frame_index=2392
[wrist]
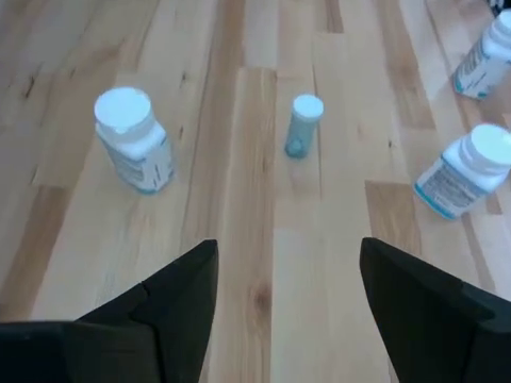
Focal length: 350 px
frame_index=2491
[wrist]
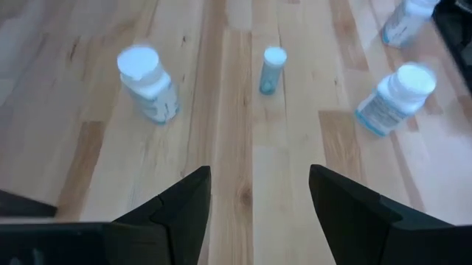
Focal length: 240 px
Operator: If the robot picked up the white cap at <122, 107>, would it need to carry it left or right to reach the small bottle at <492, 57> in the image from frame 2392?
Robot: right
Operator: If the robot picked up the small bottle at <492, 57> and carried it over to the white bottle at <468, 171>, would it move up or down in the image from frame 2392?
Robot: down
